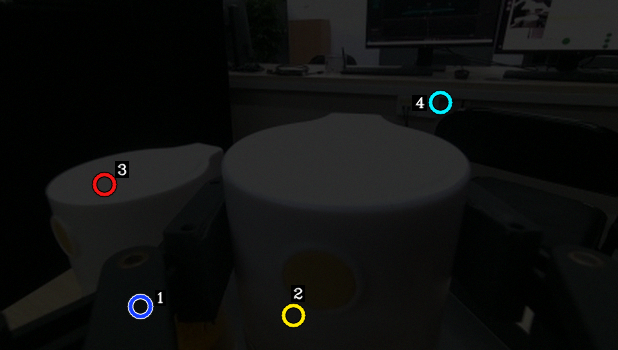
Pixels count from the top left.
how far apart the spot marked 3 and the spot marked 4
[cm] 138.4 cm
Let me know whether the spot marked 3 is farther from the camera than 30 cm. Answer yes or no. No
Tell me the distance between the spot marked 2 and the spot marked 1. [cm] 3.2 cm
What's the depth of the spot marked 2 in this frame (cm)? 7.2 cm
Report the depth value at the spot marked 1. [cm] 5.4 cm
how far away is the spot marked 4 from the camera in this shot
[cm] 132.5 cm
